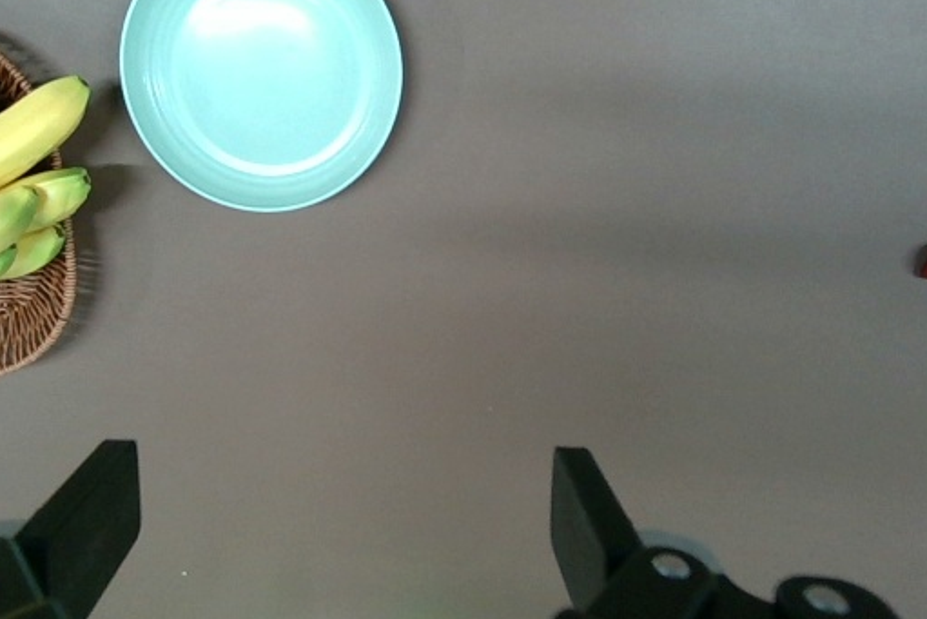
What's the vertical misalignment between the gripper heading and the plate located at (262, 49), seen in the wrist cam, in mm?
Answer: Up by 154 millimetres
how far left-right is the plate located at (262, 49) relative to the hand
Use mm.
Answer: Left by 82 millimetres
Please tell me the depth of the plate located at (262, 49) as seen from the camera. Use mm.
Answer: 503 millimetres
